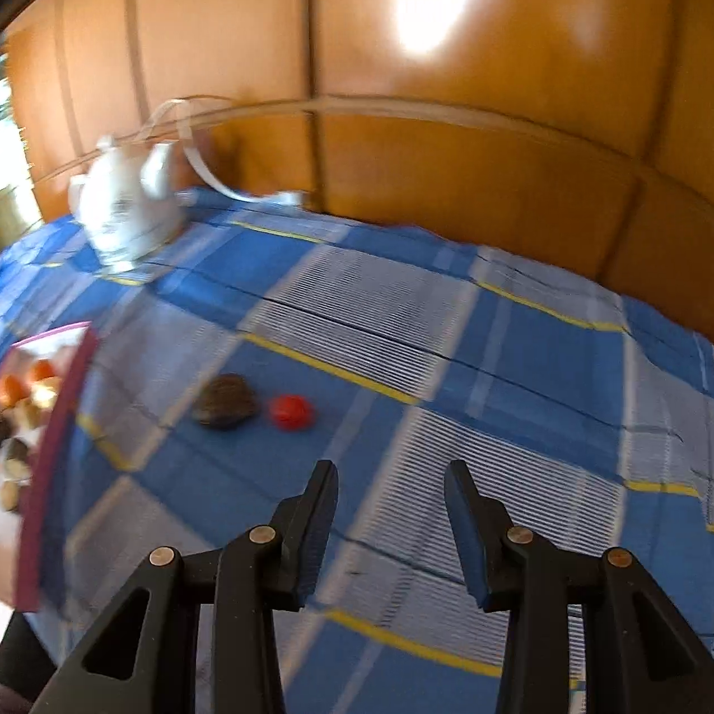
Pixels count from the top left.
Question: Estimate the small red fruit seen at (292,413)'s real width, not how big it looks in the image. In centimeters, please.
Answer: I'd put it at 3.3 centimeters.

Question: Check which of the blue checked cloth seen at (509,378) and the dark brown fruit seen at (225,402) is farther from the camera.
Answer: the blue checked cloth

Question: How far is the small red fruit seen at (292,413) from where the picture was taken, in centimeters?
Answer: It's roughly 22.6 centimeters from the lens.

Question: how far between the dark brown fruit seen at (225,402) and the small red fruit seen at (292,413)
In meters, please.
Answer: Somewhere around 0.050 meters.

